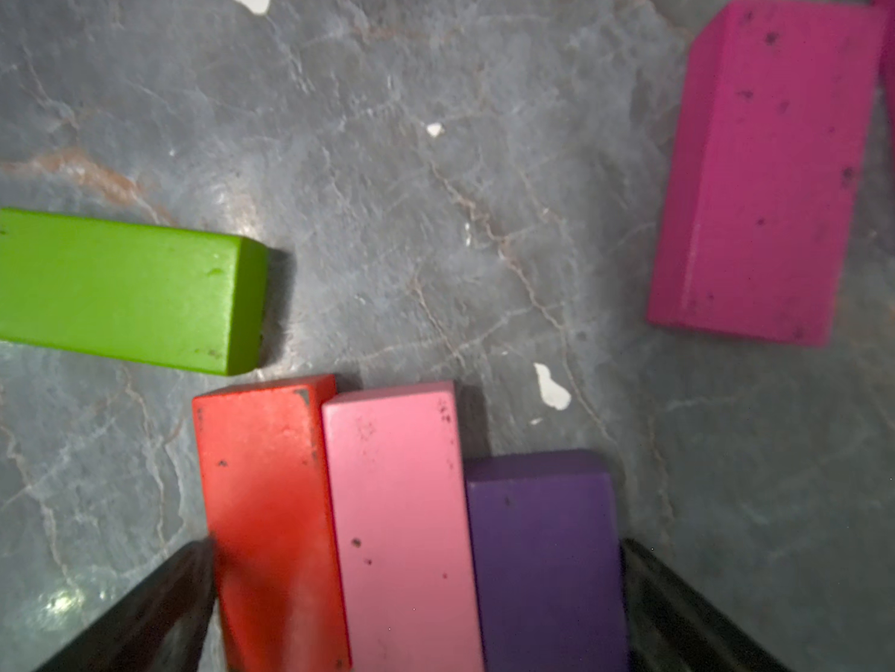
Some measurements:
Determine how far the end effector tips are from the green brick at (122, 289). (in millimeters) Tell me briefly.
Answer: My estimate: 88 mm.
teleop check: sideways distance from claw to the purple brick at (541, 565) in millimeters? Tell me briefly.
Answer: From here, 26 mm right.
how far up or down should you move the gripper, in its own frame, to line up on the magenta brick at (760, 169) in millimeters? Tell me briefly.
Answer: Roughly 79 mm up.
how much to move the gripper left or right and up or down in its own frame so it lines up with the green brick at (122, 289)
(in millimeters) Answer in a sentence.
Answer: It's 66 mm left and 55 mm up in the gripper's frame.
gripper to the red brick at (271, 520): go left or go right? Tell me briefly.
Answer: Left, judging by the image.
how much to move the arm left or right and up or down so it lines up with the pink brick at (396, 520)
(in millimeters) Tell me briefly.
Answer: You'd go 4 mm left and 17 mm up.
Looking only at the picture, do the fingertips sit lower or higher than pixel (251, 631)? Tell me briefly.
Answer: The fingertips are higher in the picture.
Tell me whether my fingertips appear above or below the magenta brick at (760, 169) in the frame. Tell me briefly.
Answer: In the frame, the fingertips are below the magenta brick at (760, 169).
